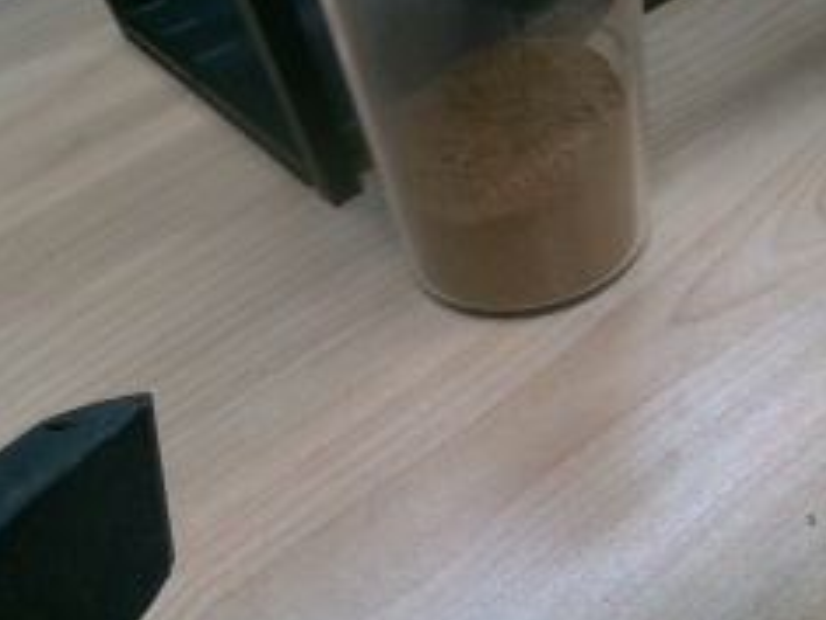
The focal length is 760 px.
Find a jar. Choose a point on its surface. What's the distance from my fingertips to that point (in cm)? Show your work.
Where the fingertips would meet: pixel (523, 423), depth ≈ 11.2 cm
Jar: pixel (488, 43), depth ≈ 12.1 cm
Ahead = object depth − fingertip depth = 12.1 − 11.2 = 0.9 cm
Right of the fingertips ≈ -0.5 cm
Down from the fingertips ≈ -6.0 cm
Straight-line distance = √(ahead² + right² + down²) = √(0.9² + (-0.5)² + (-6.0)²) = 6.1 cm
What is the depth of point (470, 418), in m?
0.15
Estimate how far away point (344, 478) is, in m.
0.14
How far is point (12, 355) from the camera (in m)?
0.19
